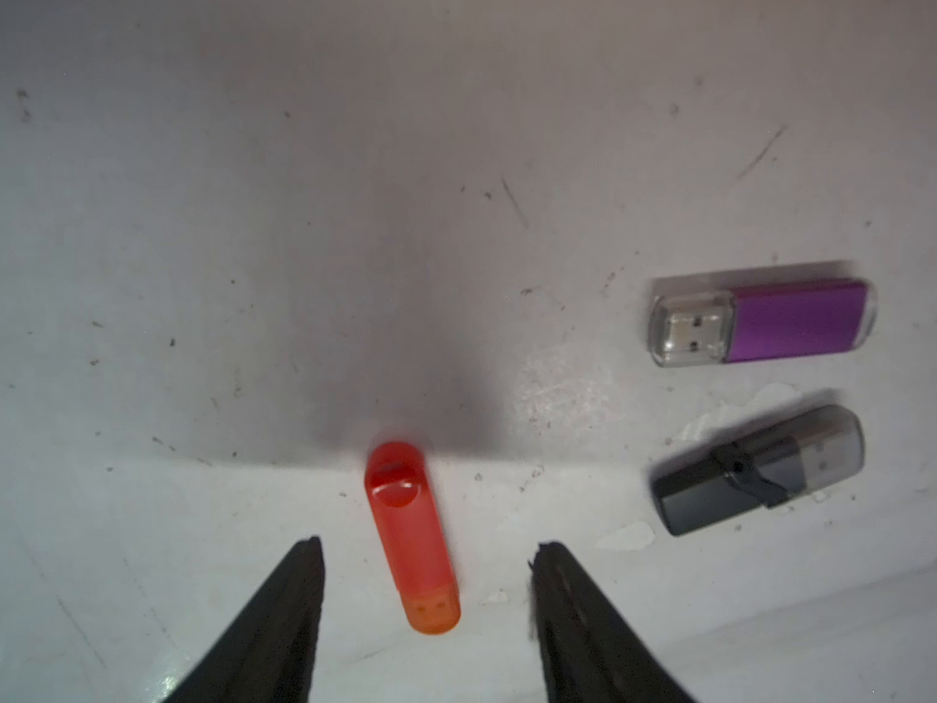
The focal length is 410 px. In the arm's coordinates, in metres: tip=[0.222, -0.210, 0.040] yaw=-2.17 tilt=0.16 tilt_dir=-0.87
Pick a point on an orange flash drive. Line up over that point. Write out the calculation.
Orange flash drive: pixel (408, 536)
Going straight down, the gripper lands at: (433, 507)
Gap right in the image ≈ -0.007 m
Gap up in the image ≈ -0.008 m
Image right, in the arm's axes = (cos(yaw), sin(yaw)) = (cos(-2.17), sin(-2.17)) = (-0.564, -0.826)
Image up, in the arm's axes = (-sin(yaw), cos(yaw)) = (0.826, -0.564)
Move = gap right * image right + gap up * image up = -0.007 * (-0.564, -0.826) + (-0.008) * (0.826, -0.564) = (-0.003, 0.010) m
Goal = tip + move = (0.222, -0.210) + (-0.003, 0.010) = (0.219, -0.200) m
Distance to move = sqrt((-0.003)^2 + 0.010^2) = 0.010 m
Lined up already (within 0.02 m)? 0.010 < 0.02, so yes
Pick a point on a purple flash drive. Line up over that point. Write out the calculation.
Purple flash drive: pixel (775, 321)
Going straight down, the gripper lands at: (433, 507)
Gap right in the image ≈ 0.081 m
Gap up in the image ≈ 0.050 m
Image right, in the arm's axes = (cos(yaw), sin(yaw)) = (cos(-2.17), sin(-2.17)) = (-0.564, -0.826)
Image up, in the arm's axes = (-sin(yaw), cos(yaw)) = (0.826, -0.564)
Move = gap right * image right + gap up * image up = 0.081 * (-0.564, -0.826) + 0.050 * (0.826, -0.564) = (-0.004, -0.095) m
Goal = tip + move = (0.222, -0.210) + (-0.004, -0.095) = (0.218, -0.305) m
Distance to move = sqrt((-0.004)^2 + (-0.095)^2) = 0.095 m
Lined up already (within 0.02 m)? 0.095 >= 0.02, so no
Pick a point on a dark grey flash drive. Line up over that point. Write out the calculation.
Dark grey flash drive: pixel (756, 473)
Going straight down, the gripper lands at: (433, 507)
Gap right in the image ≈ 0.086 m
Gap up in the image ≈ 0.010 m
Image right, in the arm's axes = (cos(yaw), sin(yaw)) = (cos(-2.17), sin(-2.17)) = (-0.564, -0.826)
Image up, in the arm's axes = (-sin(yaw), cos(yaw)) = (0.826, -0.564)
Move = gap right * image right + gap up * image up = 0.086 * (-0.564, -0.826) + 0.010 * (0.826, -0.564) = (-0.040, -0.077) m
Goal = tip + move = (0.222, -0.210) + (-0.040, -0.077) = (0.182, -0.287) m
Distance to move = sqrt((-0.040)^2 + (-0.077)^2) = 0.087 m
Lined up already (within 0.02 m)? 0.087 >= 0.02, so no
